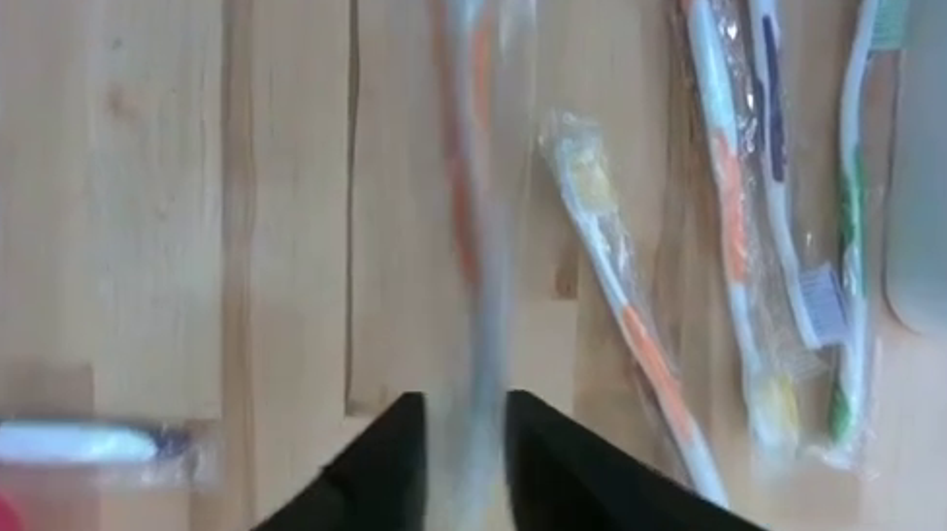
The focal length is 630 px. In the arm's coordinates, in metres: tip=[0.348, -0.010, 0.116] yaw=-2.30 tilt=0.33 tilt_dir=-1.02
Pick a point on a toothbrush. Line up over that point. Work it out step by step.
Toothbrush: pixel (883, 24)
Spot straight below the gripper: (412, 352)
Gap right in the picture ≈ 0.179 m
Gap up in the picture ≈ 0.125 m
Picture right, in the arm's axes = (cos(yaw), sin(yaw)) = (cos(-2.30), sin(-2.30)) = (-0.666, -0.746)
Picture up, in the arm's axes = (-sin(yaw), cos(yaw)) = (0.746, -0.666)
Move = gap right × picture right + gap up × picture up = 0.179 × (-0.666, -0.746) + 0.125 × (0.746, -0.666) = (-0.026, -0.217) m
Goal = tip + move = (0.348, -0.010) + (-0.026, -0.217) = (0.322, -0.227) m
Distance to move = √((-0.026)² + (-0.217)²) = 0.219 m
Lined up before the move (within 0.02 m)? 0.219 ≥ 0.02, so no
